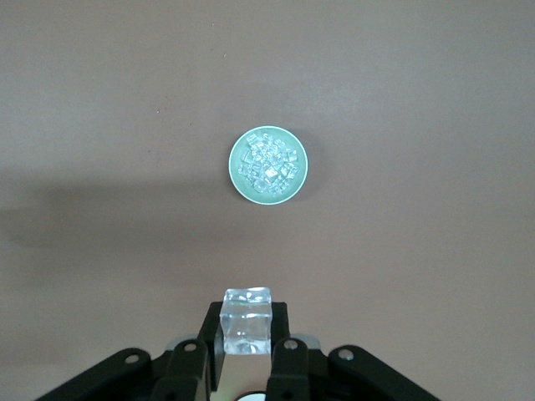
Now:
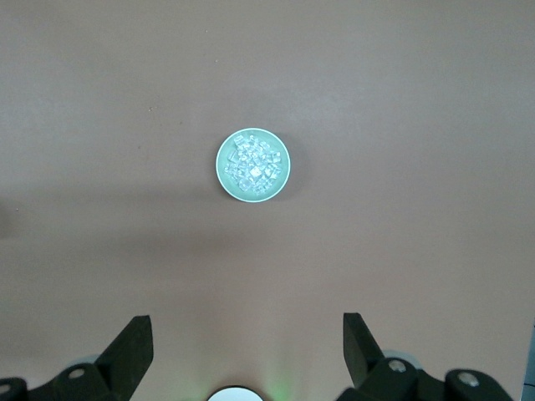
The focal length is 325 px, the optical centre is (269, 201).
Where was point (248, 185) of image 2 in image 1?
[264, 187]
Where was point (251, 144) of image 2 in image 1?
[265, 142]
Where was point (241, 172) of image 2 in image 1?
[255, 173]
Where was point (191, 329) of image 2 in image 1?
hidden
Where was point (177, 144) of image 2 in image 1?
[188, 146]
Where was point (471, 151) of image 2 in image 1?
[507, 139]
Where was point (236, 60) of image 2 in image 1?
[245, 53]
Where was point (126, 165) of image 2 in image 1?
[137, 170]
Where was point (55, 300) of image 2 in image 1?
[75, 308]
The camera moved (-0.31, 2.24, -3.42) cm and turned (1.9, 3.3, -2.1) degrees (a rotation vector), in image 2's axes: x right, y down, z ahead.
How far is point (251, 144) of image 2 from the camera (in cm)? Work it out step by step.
In image 1: (265, 142)
Lens distortion: small
With the camera's turn undone = (265, 142) rotated by (-1.9, -3.3, 2.1) degrees = (248, 153)
Parallax in y = 153 − 144 = 9 px, too small to triangulate
Depth ≈ 60.2 cm
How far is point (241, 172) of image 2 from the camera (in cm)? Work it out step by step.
In image 1: (255, 173)
Lens distortion: small
With the camera's turn undone = (255, 173) rotated by (-1.9, -3.3, 2.1) degrees = (237, 183)
Parallax in y = 183 − 172 = 11 px
Pixels from centre = 183 − 201 = -18 px
Depth = (focal length × move down − pixels from centre × move ahead) / parallax = (325 × 2.24 − (-18) × (-3.42)) / 11 = (728 − 61.56) / 11 = 666.44 / 11 = 60.6 cm
